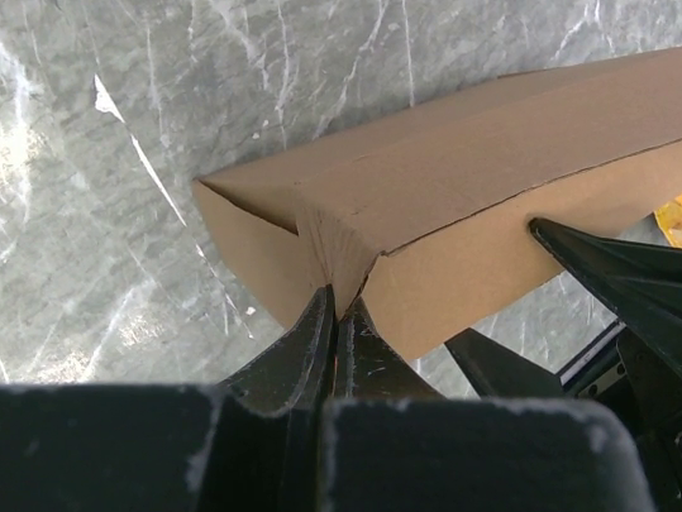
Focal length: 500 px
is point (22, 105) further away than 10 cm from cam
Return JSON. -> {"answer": true}
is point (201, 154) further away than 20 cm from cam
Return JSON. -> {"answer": true}
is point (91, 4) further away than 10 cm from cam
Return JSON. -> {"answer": true}
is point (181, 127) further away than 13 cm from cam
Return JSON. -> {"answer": true}
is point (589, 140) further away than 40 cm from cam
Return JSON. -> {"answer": false}
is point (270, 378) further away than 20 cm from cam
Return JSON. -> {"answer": false}
